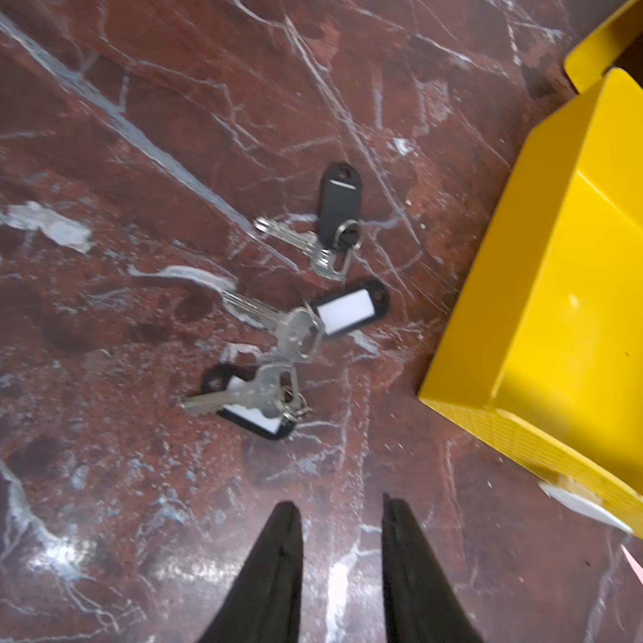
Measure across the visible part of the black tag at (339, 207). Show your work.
Real size: about 4.8 cm
Edges: (338, 251), (341, 162)
Size in pixels = sqrt((341 - 338)^2 + (251 - 162)^2) = 89 px
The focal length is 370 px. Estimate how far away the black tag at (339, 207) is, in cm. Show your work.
Distance from the camera = focal length * real size / size in pixels = 370 * 4.8 / 89 = 20.0 cm
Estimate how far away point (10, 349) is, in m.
0.152
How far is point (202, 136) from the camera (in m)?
0.186
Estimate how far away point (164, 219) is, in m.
0.176
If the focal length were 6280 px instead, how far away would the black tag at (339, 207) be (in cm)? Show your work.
Distance from the camera = focal length * real size / size in pixels = 6280 * 4.8 / 89 = 338.7 cm
